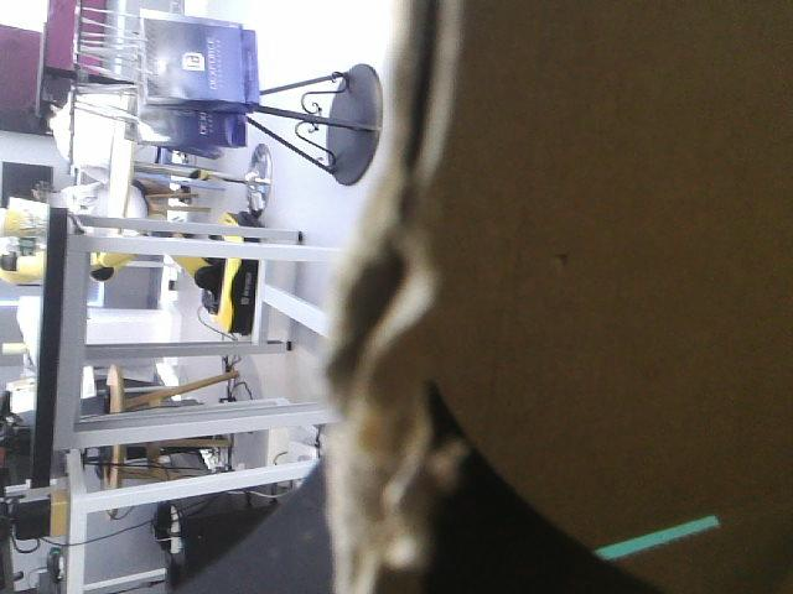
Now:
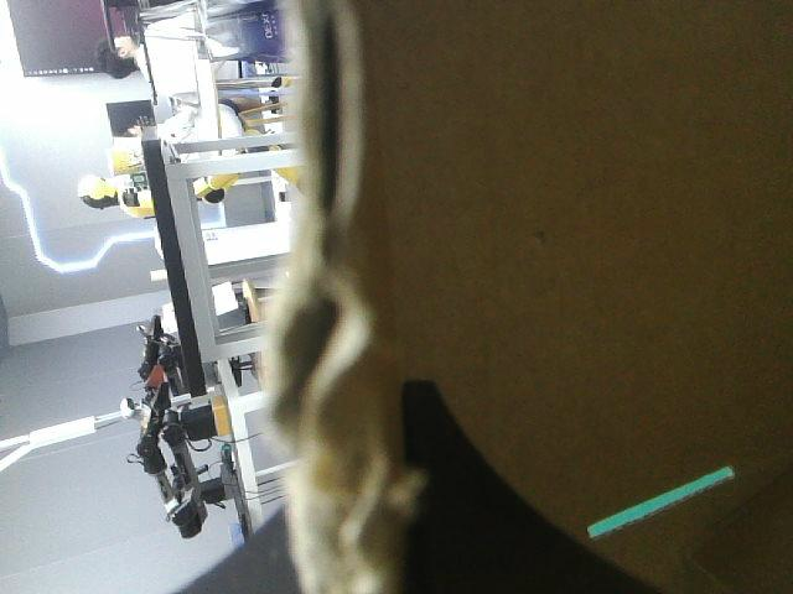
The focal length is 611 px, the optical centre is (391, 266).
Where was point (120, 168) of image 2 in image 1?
[11, 230]
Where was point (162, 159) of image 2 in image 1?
[66, 228]
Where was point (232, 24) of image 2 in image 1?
[168, 114]
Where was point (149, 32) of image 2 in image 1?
[80, 105]
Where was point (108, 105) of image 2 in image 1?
[6, 164]
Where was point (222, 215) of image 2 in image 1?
[101, 295]
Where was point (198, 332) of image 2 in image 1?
[58, 415]
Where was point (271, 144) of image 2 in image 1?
[176, 231]
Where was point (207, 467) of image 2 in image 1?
[23, 574]
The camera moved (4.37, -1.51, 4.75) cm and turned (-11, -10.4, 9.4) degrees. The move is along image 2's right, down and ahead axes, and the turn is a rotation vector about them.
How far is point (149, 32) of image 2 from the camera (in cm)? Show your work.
Same point in image 1: (80, 105)
Lens distortion: small
Corrected for the turn = (80, 105) rotated by (11, 10.4, -9.4) degrees = (164, 35)
Parallax in x = 164 − 149 = 15 px
Pixels from centre = 164 − 391 = -227 px
Depth = (focal length × move right − pixels from centre × move ahead) ÷ parallax = (611 × 4.37 − (-227) × 4.75) ÷ 15 = (2670.07 − (-1078.25)) ÷ 15 = 3748.32 ÷ 15 = 249.9 cm
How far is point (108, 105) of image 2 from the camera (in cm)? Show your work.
Same point in image 1: (6, 164)
Lens distortion: small
Corrected for the turn = (6, 164) rotated by (11, 10.4, -9.4) degrees = (115, 108)
Parallax in x = 115 − 108 = 7 px, too small to triangulate
Estimated depth ≈ 540.5 cm
